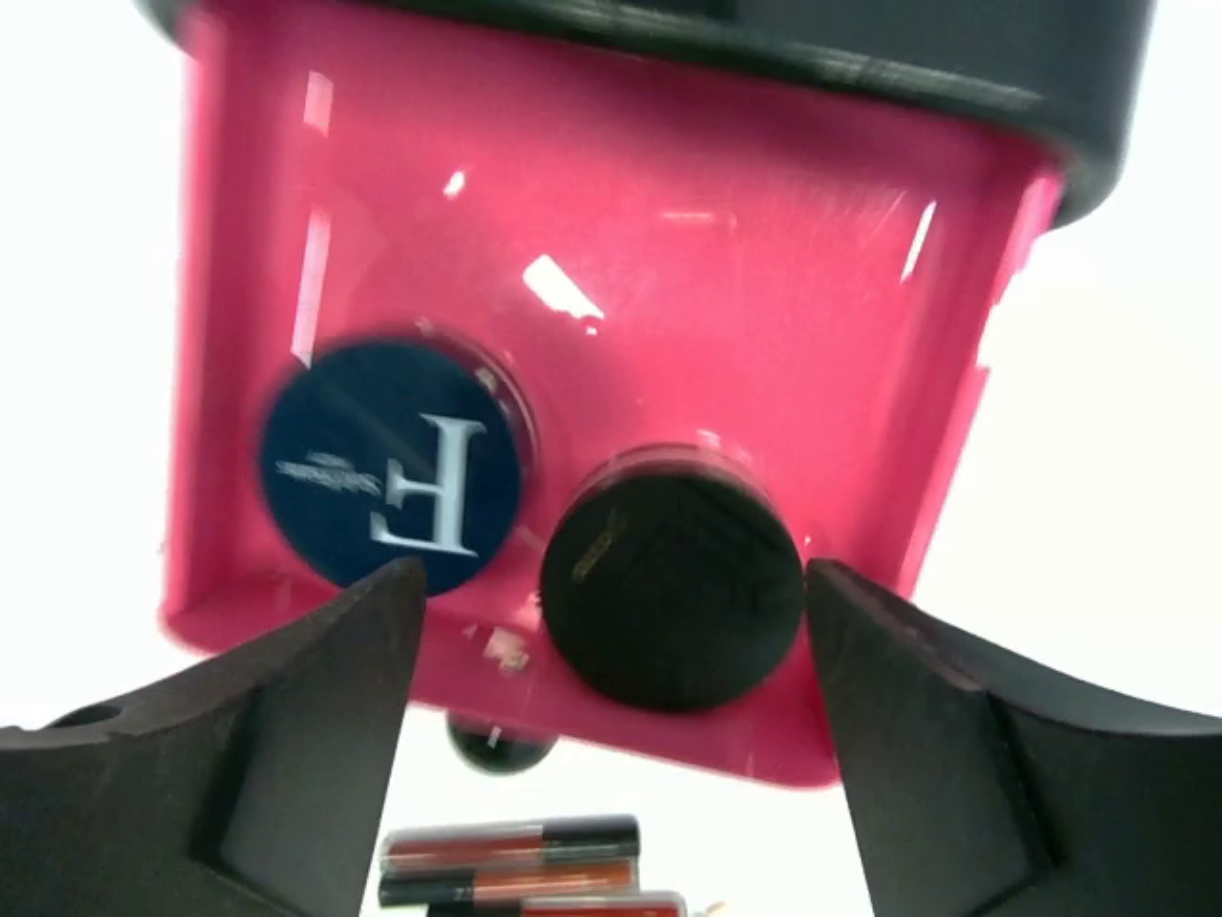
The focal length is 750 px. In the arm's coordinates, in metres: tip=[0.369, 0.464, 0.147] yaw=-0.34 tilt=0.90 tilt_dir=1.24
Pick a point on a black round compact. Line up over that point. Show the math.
Black round compact: pixel (669, 583)
Spot straight below the gripper: (611, 572)
Error right in the picture ≈ 0.013 m
Error up in the picture ≈ -0.003 m
Picture right, in the arm's axes = (cos(yaw), sin(yaw)) = (cos(-0.34), sin(-0.34)) = (0.943, -0.333)
Picture up, in the arm's axes = (-sin(yaw), cos(yaw)) = (0.333, 0.943)
Move = error right * picture right + error up * picture up = 0.013 * (0.943, -0.333) + (-0.003) * (0.333, 0.943) = (0.011, -0.007) m
Goal = tip + move = (0.369, 0.464) + (0.011, -0.007) = (0.380, 0.457) m
Distance to move = sqrt(0.011^2 + (-0.007)^2) = 0.013 m
Lined up to begin with (within 0.02 m)? 0.013 < 0.02, so yes
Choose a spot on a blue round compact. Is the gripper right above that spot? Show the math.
Blue round compact: pixel (392, 469)
Spot straight below the gripper: (611, 572)
Error right in the picture ≈ -0.049 m
Error up in the picture ≈ 0.023 m
Picture right, in the arm's axes = (cos(yaw), sin(yaw)) = (cos(-0.34), sin(-0.34)) = (0.943, -0.333)
Picture up, in the arm's axes = (-sin(yaw), cos(yaw)) = (0.333, 0.943)
Move = error right * picture right + error up * picture up = -0.049 * (0.943, -0.333) + 0.023 * (0.333, 0.943) = (-0.039, 0.038) m
Goal = tip + move = (0.369, 0.464) + (-0.039, 0.038) = (0.330, 0.502) m
Distance to move = sqrt((-0.039)^2 + 0.038^2) = 0.054 m
Lined up (within 0.02 m)? 0.054 >= 0.02, so no
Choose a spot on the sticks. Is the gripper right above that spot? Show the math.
Sticks: pixel (506, 862)
Spot straight below the gripper: (611, 572)
Error right in the picture ≈ -0.045 m
Error up in the picture ≈ -0.127 m
Picture right, in the arm's axes = (cos(yaw), sin(yaw)) = (cos(-0.34), sin(-0.34)) = (0.943, -0.333)
Picture up, in the arm's axes = (-sin(yaw), cos(yaw)) = (0.333, 0.943)
Move = error right * picture right + error up * picture up = -0.045 * (0.943, -0.333) + (-0.127) * (0.333, 0.943) = (-0.085, -0.105) m
Goal = tip + move = (0.369, 0.464) + (-0.085, -0.105) = (0.284, 0.359) m
Distance to move = sqrt((-0.085)^2 + (-0.105)^2) = 0.135 m
Lined up (within 0.02 m)? 0.135 >= 0.02, so no
